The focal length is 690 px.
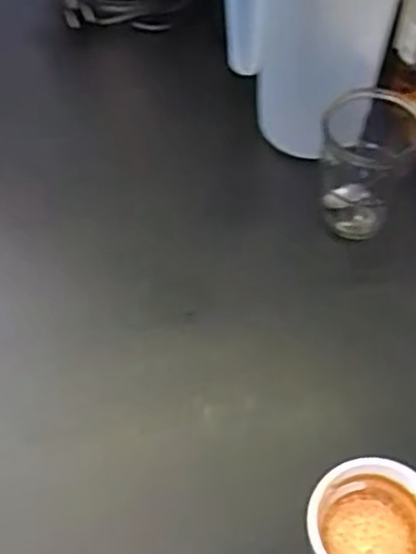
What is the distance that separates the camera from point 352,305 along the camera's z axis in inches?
23.75

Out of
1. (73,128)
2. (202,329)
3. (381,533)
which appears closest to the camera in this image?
(381,533)

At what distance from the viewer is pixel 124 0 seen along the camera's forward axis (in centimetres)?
83.4

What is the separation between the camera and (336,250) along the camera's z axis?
0.64m

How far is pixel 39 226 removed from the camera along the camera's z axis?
0.68 metres

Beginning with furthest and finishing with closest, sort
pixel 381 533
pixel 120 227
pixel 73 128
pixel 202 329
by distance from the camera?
pixel 73 128 → pixel 120 227 → pixel 202 329 → pixel 381 533

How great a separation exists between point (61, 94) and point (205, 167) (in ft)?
0.69

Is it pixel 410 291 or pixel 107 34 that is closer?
pixel 410 291

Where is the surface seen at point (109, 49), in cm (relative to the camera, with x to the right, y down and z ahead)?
(-11.3, -26.1, 82.9)

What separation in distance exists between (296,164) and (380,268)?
14.7 centimetres

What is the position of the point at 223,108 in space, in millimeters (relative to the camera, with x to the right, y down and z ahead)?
(17, -173, 731)

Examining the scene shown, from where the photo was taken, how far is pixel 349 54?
0.61 m

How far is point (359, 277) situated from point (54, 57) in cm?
46.1

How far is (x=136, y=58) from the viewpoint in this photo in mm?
815

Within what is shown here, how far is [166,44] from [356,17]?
0.31m

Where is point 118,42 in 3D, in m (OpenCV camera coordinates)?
(-0.103, -0.271, 0.835)

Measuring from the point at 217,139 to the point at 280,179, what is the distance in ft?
0.27

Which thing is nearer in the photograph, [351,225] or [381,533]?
[381,533]

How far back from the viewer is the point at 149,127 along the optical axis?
753 millimetres

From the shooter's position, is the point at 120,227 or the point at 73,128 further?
the point at 73,128

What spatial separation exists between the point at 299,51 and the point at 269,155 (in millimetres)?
135

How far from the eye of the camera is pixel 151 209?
27.11 inches

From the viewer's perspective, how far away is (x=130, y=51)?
0.82 meters
